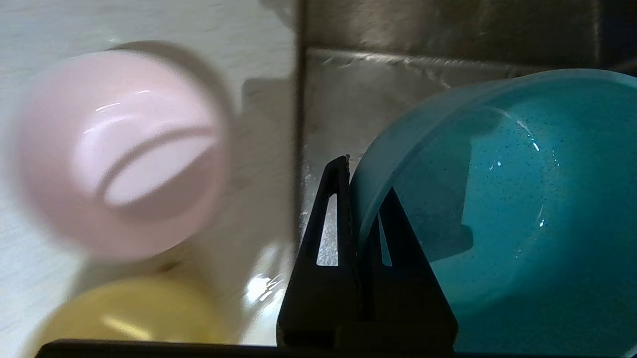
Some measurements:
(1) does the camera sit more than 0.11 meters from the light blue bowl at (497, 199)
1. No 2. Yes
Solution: 2.
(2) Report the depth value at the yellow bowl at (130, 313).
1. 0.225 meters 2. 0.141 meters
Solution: 1.
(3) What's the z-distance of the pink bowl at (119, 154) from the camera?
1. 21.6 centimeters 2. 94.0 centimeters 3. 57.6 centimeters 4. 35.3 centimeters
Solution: 1.
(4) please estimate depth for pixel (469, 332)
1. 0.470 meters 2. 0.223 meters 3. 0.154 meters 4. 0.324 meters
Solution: 3.
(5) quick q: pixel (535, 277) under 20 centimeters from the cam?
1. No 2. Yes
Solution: 2.
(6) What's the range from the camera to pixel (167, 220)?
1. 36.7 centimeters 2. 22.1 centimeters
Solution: 2.
